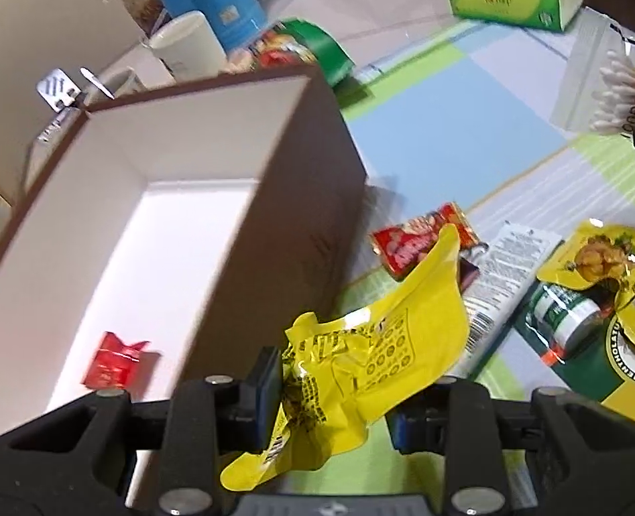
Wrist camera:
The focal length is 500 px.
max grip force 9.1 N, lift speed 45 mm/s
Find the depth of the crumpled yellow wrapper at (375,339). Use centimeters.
13.9 centimeters.

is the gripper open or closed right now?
the jaws are partly open, with a crumpled yellow packet between them.

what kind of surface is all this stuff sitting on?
it's on a checked covering in blue, green and white.

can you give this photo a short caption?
robot gripper beside an open box

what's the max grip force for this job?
the max grip force is 9.1 N.

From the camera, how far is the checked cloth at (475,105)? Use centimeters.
41.5 centimeters.

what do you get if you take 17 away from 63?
63 minus 17 is 46.

